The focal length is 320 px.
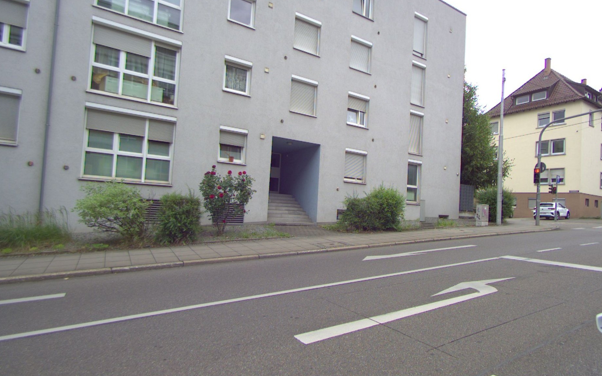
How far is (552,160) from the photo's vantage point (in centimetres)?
3271

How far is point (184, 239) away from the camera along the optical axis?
375 inches

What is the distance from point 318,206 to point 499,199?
11132 mm

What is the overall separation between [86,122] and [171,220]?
4634 mm

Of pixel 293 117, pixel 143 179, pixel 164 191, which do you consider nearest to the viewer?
pixel 164 191

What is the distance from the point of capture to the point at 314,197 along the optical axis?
14984 mm

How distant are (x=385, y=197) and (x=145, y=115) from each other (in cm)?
962

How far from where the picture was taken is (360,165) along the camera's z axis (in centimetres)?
1650

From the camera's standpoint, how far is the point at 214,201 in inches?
421

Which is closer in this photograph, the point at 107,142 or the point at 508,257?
the point at 508,257

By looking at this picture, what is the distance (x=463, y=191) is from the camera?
830 inches

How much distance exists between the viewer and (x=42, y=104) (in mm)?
9804

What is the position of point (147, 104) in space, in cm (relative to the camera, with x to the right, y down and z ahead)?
(-537, -283, 1126)

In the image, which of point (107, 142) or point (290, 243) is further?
point (107, 142)

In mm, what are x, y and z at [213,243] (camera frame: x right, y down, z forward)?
(-2549, 1547, 9322)

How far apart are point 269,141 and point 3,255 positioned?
29.7 ft

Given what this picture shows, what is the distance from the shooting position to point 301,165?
16.3 meters

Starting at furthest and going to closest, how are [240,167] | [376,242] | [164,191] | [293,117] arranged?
[293,117], [240,167], [376,242], [164,191]

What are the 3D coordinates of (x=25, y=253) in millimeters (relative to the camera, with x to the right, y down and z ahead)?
(-6363, 1463, 7414)

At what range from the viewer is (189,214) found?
31.2ft

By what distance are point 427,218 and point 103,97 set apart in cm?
1368

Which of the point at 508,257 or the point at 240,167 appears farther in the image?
the point at 240,167

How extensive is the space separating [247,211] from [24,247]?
277 inches
